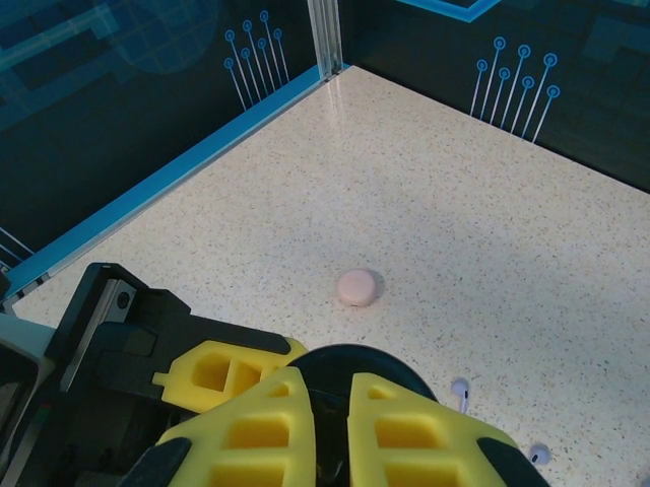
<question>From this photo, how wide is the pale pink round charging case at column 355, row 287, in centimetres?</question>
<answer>4.8 cm</answer>
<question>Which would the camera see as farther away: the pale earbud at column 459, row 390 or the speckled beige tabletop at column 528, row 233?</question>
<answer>the speckled beige tabletop</answer>
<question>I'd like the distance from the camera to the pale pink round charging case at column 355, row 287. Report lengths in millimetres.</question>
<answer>479 mm</answer>
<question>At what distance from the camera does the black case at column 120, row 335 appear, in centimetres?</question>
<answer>12.5 cm</answer>
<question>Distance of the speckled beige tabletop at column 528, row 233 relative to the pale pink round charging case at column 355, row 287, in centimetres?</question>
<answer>23.9 cm</answer>
